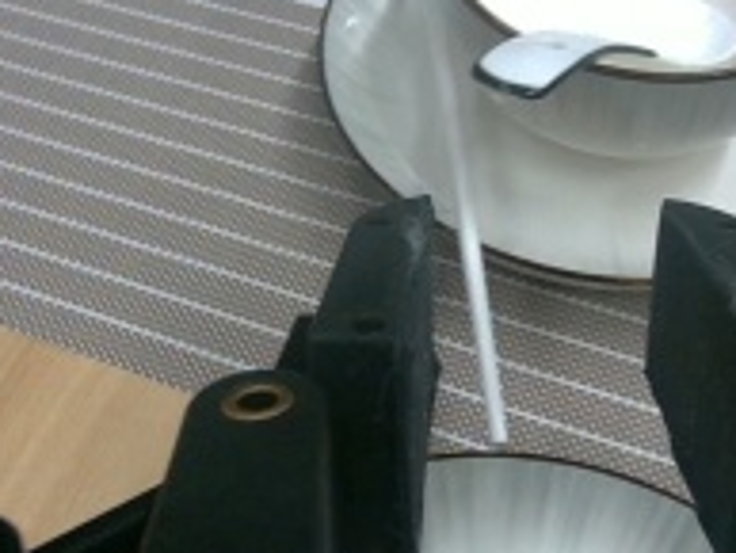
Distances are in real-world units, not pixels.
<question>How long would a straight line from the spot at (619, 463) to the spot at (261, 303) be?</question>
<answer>4.4 inches</answer>
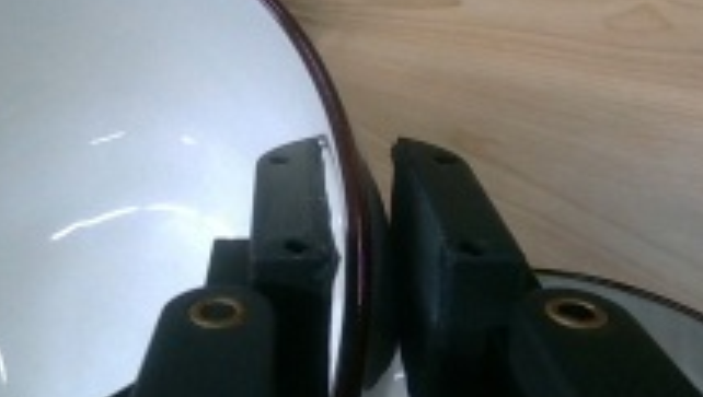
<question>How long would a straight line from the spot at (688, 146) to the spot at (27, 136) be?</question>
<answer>7.1 inches</answer>
